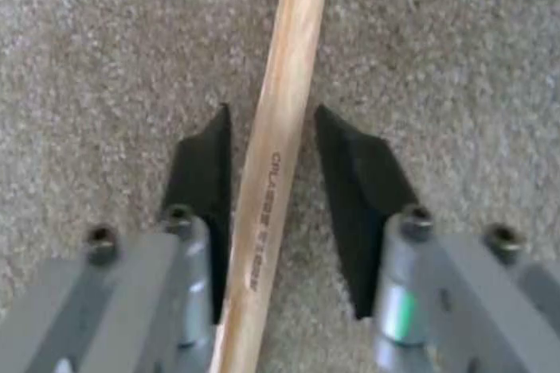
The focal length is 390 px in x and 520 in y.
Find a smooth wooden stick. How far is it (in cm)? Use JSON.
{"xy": [287, 68], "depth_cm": 14.1}
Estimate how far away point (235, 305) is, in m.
0.132
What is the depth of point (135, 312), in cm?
6.4
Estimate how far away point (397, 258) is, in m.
0.082
